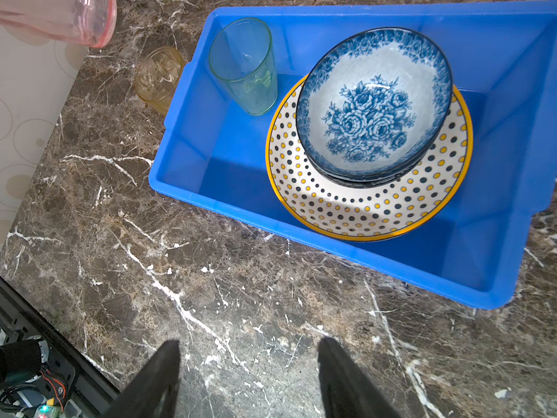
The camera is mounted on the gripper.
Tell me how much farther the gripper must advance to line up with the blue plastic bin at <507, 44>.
Approximately 20.7cm.

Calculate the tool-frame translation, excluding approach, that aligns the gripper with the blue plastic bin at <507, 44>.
It's 24.7cm to the right and 11.9cm up in the gripper's frame.

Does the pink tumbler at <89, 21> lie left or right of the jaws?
Pretty sure it's left.

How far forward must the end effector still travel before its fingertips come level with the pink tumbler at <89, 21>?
22.2cm from the fingertips.

